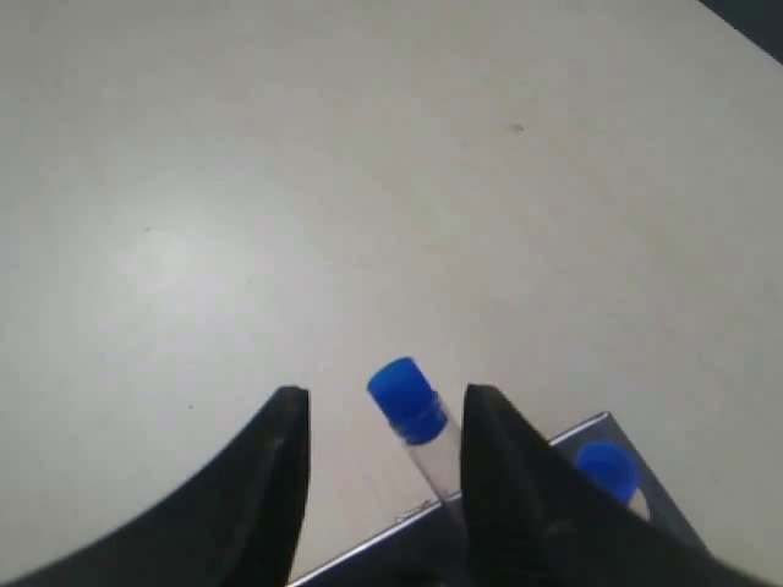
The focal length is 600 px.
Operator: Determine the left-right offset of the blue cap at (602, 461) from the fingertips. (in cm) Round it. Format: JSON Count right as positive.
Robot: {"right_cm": 4}
